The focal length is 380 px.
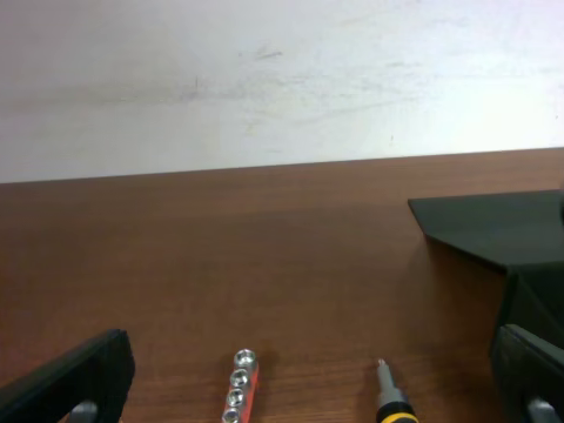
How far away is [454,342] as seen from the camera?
294 mm

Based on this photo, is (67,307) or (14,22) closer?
(67,307)

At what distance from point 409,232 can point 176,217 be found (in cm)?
29.6

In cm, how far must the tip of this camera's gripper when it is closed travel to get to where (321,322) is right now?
24.3

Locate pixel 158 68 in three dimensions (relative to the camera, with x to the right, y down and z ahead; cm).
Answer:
(-17.8, -20.7, 56.9)

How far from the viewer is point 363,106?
0.584m

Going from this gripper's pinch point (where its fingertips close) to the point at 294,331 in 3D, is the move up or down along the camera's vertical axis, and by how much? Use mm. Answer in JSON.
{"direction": "down", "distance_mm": 68}

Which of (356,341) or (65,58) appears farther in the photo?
(65,58)

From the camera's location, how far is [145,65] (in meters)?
0.568

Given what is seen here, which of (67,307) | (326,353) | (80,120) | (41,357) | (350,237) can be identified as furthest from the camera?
(80,120)

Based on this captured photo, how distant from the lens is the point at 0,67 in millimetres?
578

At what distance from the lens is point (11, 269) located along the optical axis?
444mm

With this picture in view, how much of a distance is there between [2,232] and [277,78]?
1.382ft

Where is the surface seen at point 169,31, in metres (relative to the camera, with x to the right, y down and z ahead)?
(-0.155, -0.251, 0.544)

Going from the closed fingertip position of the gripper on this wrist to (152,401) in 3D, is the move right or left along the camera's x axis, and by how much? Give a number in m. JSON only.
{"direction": "left", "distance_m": 0.100}

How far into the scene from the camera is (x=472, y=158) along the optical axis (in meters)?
0.594

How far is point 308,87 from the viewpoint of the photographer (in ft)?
1.880

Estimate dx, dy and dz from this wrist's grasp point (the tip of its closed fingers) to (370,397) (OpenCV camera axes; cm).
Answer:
(5.5, 9.7, 16.7)

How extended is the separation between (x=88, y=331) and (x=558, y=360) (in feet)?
1.200

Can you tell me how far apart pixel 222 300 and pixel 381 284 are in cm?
15.1

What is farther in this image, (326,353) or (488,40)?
(488,40)

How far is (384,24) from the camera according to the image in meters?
0.525

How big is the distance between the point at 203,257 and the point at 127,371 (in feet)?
1.095

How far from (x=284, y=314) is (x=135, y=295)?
151 mm

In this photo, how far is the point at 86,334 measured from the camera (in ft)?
1.134

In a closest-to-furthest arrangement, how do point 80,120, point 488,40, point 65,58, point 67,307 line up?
point 67,307 → point 488,40 → point 65,58 → point 80,120

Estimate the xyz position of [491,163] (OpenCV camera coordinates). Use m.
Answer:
(0.326, -0.074, 0.566)
